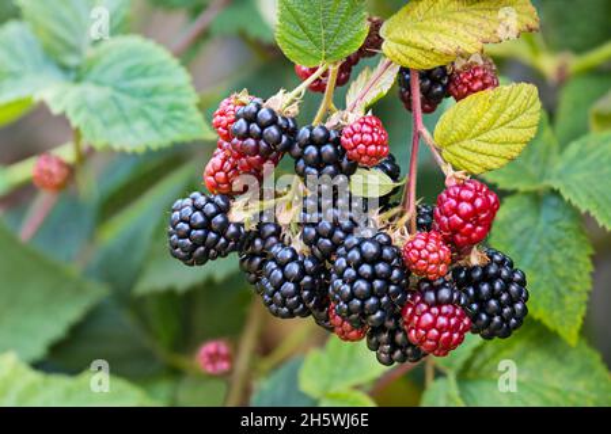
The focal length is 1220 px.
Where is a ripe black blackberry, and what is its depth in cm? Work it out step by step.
Pixel: (368, 280)
Endpoints: (360, 327), (375, 235)
Size in the image = sqrt((375 - 360)^2 + (327 - 235)^2) = 93 px
True size: about 2.3 cm
Distance = focal length * true size / size in the image = 1220 * 2.3 / 93 = 30.2 cm
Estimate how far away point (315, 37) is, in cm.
32.3
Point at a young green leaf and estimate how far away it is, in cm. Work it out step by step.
Pixel: (131, 98)
Endpoints: (44, 91), (197, 109)
Size in the image = sqrt((197 - 44)^2 + (109 - 91)^2) = 154 px
True size: about 5.5 cm
Distance = focal length * true size / size in the image = 1220 * 5.5 / 154 = 43.6 cm
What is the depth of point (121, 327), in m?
0.546
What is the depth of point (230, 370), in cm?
49.2
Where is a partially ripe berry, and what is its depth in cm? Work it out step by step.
Pixel: (435, 318)
Endpoints: (428, 281), (443, 356)
Size in the image = sqrt((443 - 428)^2 + (356 - 281)^2) = 76 px
True size: about 1.9 cm
Distance = focal length * true size / size in the image = 1220 * 1.9 / 76 = 30.5 cm
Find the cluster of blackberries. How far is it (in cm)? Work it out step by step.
Pixel: (342, 235)
Endpoints: (209, 162), (527, 311)
Size in the image = sqrt((527 - 209)^2 + (311 - 162)^2) = 351 px
True size: about 9.0 cm
Distance = focal length * true size / size in the image = 1220 * 9.0 / 351 = 31.3 cm
